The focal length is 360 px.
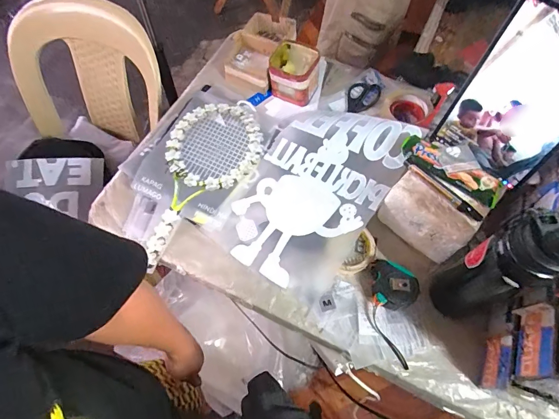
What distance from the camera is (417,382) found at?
557mm

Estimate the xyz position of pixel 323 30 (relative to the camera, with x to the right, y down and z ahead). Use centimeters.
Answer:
(14.4, -58.7, 118.4)

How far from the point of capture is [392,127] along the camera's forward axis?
2.153 feet

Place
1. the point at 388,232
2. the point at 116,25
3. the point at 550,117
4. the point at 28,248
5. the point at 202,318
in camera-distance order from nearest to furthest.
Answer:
the point at 28,248, the point at 550,117, the point at 388,232, the point at 116,25, the point at 202,318

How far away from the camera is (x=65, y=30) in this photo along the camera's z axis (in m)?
0.923

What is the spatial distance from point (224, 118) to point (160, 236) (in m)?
0.277

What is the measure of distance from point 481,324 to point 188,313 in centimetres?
72.9

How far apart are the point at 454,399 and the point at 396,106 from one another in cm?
55.3

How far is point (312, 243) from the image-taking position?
0.612m

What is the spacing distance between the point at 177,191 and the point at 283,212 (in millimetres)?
200

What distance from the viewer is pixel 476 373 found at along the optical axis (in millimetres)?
570

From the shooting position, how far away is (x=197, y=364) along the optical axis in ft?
1.937

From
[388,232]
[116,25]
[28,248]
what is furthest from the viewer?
[116,25]

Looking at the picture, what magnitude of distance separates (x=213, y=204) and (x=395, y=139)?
0.349 metres

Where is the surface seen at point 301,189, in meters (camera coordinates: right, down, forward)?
(0.040, -0.037, 0.669)

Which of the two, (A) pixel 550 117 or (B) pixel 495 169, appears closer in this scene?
(A) pixel 550 117

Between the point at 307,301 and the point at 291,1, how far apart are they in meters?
1.969

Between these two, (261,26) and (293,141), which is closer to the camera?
(293,141)

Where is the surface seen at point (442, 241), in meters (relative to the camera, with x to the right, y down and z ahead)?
(0.265, 0.052, 0.585)

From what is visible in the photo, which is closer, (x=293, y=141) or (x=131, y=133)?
(x=293, y=141)

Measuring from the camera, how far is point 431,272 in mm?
622

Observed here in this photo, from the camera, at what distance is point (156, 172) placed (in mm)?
673

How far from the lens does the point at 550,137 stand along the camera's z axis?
52.1cm
